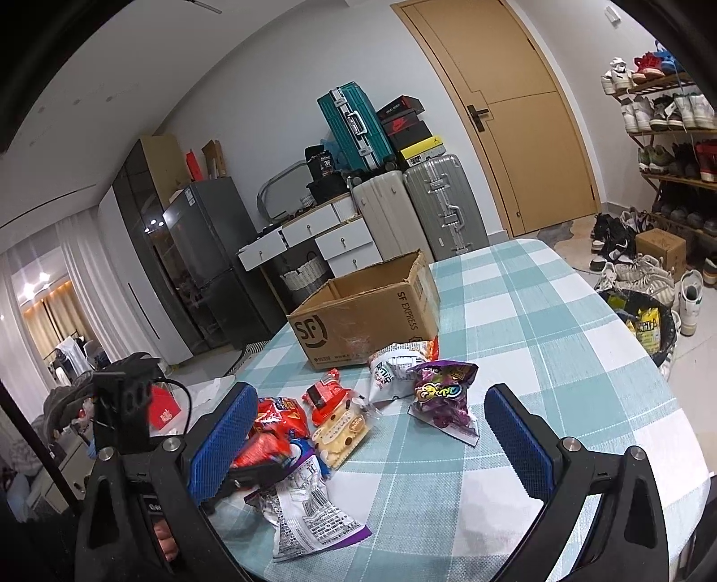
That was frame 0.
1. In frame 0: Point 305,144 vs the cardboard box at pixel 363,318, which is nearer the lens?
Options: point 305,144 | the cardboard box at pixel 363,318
the cardboard box at pixel 363,318
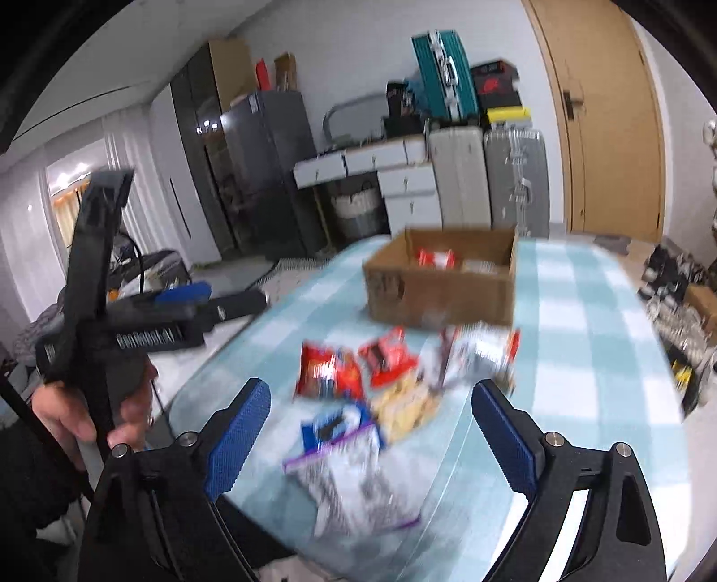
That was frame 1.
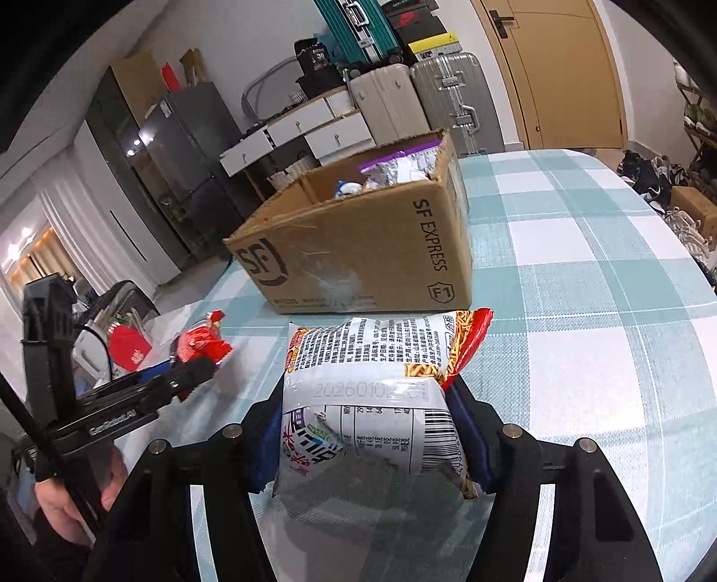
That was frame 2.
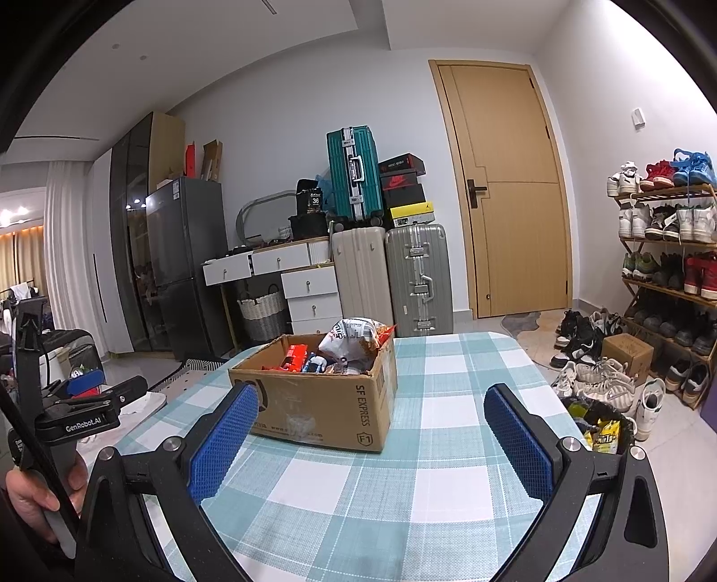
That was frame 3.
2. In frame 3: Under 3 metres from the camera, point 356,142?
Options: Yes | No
Yes
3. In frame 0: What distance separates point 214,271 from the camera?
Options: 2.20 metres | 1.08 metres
2.20 metres
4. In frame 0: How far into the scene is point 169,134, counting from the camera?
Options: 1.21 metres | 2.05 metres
2.05 metres
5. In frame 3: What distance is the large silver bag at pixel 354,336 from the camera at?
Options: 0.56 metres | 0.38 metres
0.38 metres
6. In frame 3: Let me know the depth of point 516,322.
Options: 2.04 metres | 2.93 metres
2.04 metres
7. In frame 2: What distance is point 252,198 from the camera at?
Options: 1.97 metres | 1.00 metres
1.97 metres
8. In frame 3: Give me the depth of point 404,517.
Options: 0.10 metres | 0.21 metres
0.21 metres
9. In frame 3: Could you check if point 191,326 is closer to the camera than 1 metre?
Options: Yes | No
No
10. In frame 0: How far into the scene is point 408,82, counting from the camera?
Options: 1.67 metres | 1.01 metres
1.67 metres
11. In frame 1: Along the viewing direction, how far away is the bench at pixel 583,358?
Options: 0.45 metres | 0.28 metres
0.28 metres
